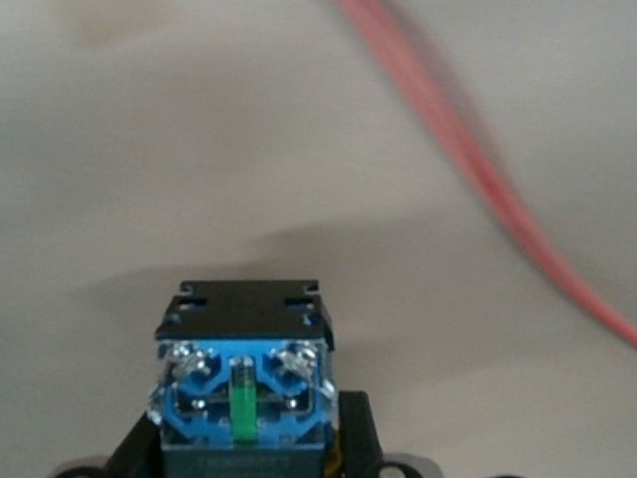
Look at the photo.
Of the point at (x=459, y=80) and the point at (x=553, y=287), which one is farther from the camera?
The point at (x=553, y=287).
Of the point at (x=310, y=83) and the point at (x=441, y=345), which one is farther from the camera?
The point at (x=441, y=345).
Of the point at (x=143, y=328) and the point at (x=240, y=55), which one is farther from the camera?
The point at (x=143, y=328).
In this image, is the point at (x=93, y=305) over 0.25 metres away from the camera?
No.
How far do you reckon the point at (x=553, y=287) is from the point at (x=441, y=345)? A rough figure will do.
0.04 metres.
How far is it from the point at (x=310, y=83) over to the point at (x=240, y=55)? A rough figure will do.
0.02 metres.
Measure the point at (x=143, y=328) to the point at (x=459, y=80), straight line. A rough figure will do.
0.11 metres.
